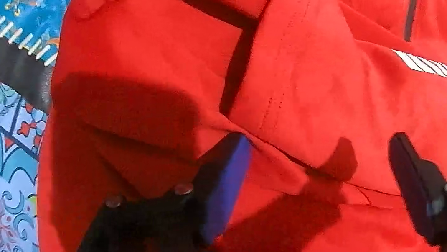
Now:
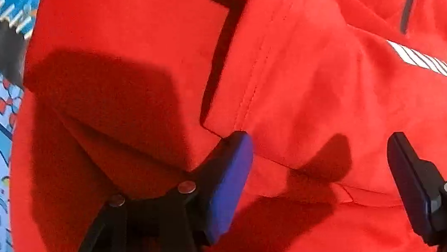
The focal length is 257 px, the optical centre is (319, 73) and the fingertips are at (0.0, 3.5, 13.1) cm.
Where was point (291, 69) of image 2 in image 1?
[302, 81]
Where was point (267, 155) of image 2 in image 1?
[280, 160]
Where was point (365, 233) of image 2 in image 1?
[378, 234]
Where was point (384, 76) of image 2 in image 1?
[391, 83]
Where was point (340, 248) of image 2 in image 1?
[353, 249]
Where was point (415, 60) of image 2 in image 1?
[421, 66]
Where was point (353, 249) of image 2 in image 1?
[366, 249]
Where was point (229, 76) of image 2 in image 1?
[245, 92]
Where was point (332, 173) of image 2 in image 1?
[342, 176]
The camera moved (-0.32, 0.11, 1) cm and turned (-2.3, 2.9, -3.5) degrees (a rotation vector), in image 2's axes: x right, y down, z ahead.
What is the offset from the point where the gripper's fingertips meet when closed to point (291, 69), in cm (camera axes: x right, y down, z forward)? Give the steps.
Same point in image 1: (302, 81)
Lens distortion: small
With the camera's turn undone = (302, 81) rotated by (2.3, -2.9, 3.5) degrees = (289, 69)
Shift in x = 289 − 291 = -2 px, too small to triangulate
Estimated depth ≈ 13.0 cm
Right of the camera = (x − centre x) × depth / focal length = (291 − 319) × 13.0 / 257 = -1.4 cm
Down from the camera = (y − centre y) × depth / focal length = (69 − 73) × 13.0 / 257 = -0.2 cm
Offset = (right, down, depth) − fingertips = (-1.4, -0.2, 13.0) − (0.0, 3.5, 13.1) = (-1.4, -3.7, -0.1) cm
Between the fingers? no
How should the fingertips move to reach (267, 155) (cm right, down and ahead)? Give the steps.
Same point in image 1: (280, 160)
Lens distortion: small
With the camera's turn undone = (280, 160) rotated by (2.3, -2.9, 3.5) degrees = (262, 146)
Shift in y = 146 − 155 = -9 px, too small to triangulate
Estimated depth ≈ 12.3 cm
Right of the camera ≈ -2.7 cm
Down from the camera ≈ 4.1 cm
Offset = (right, down, depth) − fingertips = (-2.7, 4.1, 12.3) − (0.0, 3.5, 13.1) = (-2.7, 0.6, -0.8) cm
Between the fingers? maybe
